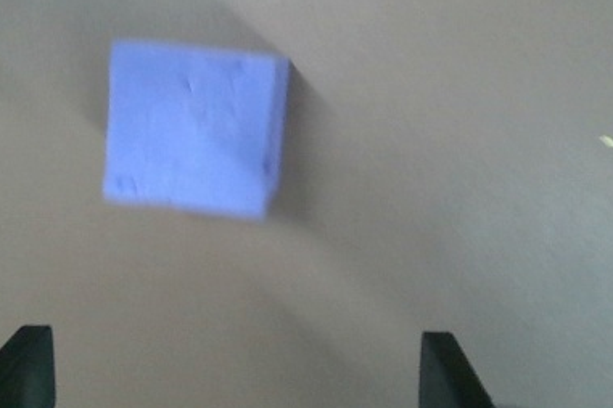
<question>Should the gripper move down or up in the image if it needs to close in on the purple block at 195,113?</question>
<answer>Up.</answer>
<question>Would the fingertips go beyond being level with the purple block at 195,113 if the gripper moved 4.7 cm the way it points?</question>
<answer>No.</answer>
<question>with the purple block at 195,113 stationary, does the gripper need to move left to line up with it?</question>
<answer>Yes.</answer>
